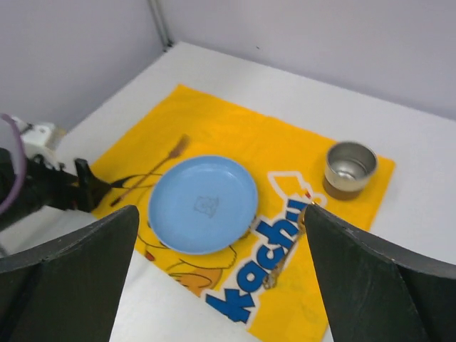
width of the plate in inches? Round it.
8

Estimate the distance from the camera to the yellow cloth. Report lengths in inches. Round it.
22

